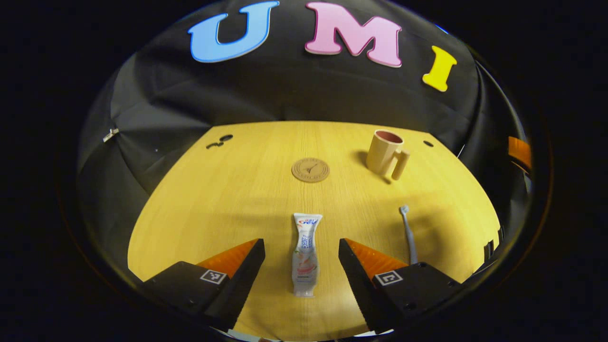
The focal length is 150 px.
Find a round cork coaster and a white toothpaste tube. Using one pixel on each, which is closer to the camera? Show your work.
Round cork coaster: pixel (310, 170), depth ≈ 36.4 cm
White toothpaste tube: pixel (305, 254), depth ≈ 19.8 cm
Comparison: 19.8 < 36.4
Answer: white toothpaste tube
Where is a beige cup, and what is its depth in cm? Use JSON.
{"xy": [383, 154], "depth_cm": 31.5}
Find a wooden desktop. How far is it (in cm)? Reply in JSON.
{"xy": [228, 200], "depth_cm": 28.5}
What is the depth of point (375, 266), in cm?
8.5
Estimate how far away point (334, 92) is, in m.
0.472
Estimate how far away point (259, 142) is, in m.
0.475
